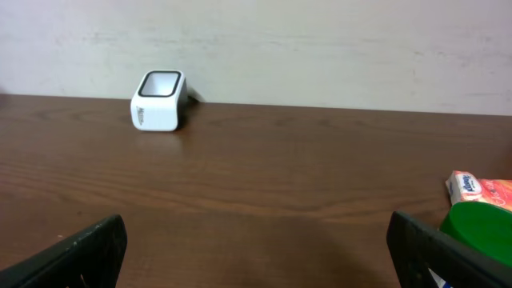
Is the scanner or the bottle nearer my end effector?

bottle

